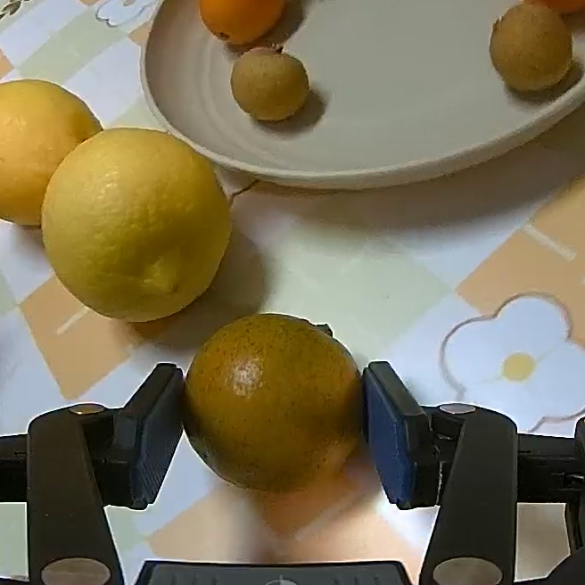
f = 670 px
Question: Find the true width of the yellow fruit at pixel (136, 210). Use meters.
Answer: 0.056m.

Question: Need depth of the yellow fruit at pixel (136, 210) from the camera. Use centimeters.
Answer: 17.4cm.

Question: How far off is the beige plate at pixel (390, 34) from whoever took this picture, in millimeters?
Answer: 244mm.

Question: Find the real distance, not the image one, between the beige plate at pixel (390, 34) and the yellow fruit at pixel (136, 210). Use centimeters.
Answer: 12.7cm.

